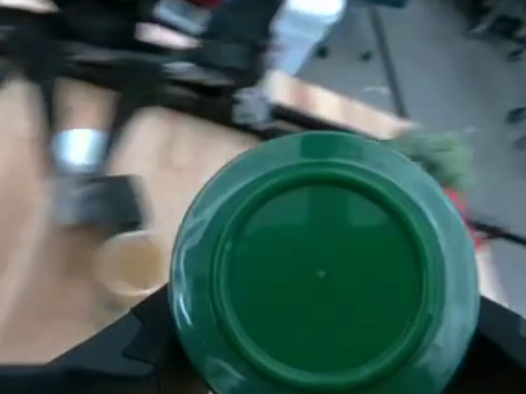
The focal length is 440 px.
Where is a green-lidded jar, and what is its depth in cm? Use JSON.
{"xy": [324, 279], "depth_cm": 6.3}
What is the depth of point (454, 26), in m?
3.97
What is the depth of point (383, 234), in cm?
6.3
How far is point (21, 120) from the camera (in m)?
0.52
